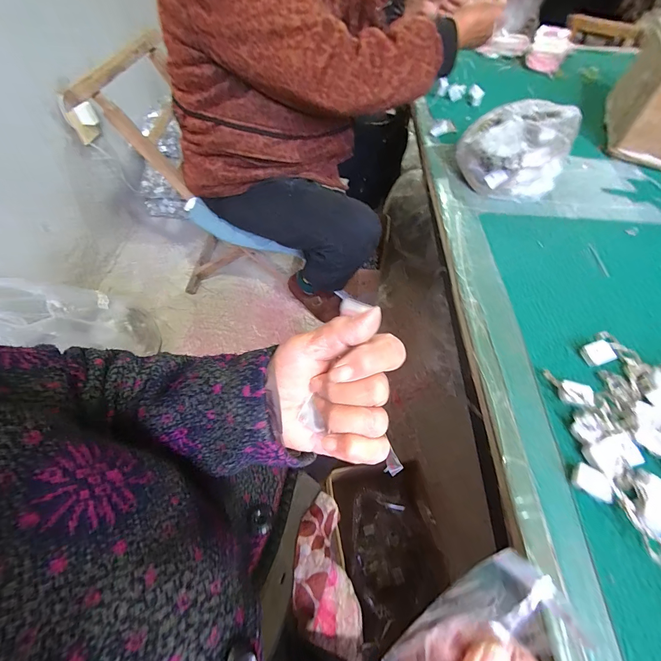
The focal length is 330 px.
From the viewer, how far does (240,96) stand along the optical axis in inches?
23.05

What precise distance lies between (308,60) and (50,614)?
0.628 meters

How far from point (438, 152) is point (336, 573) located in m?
0.699

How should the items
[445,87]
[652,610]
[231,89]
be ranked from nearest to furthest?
1. [652,610]
2. [231,89]
3. [445,87]

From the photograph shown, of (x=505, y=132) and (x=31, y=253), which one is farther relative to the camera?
(x=31, y=253)

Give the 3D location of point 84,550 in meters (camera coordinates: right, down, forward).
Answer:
(-0.118, 0.105, 0.156)

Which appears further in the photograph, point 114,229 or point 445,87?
point 114,229

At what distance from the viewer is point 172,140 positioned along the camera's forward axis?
3.915 feet

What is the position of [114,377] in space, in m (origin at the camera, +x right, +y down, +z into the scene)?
(-0.179, 0.039, 0.270)

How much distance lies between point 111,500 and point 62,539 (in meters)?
0.026

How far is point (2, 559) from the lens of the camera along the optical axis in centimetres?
13.0

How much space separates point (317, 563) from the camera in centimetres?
40.2

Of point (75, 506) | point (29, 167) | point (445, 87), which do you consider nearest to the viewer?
point (75, 506)

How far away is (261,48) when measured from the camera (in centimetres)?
49.1

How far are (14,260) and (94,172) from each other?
1.303 ft

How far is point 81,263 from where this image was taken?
1.036m

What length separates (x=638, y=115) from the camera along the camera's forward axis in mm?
549

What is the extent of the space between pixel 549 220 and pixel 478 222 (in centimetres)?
10.8

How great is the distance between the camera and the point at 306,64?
487 millimetres

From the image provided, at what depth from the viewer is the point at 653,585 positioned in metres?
0.255

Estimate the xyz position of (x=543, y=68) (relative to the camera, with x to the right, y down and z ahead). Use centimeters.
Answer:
(52.3, -64.3, 80.0)

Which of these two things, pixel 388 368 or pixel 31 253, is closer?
pixel 388 368

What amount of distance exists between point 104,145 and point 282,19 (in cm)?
96.4
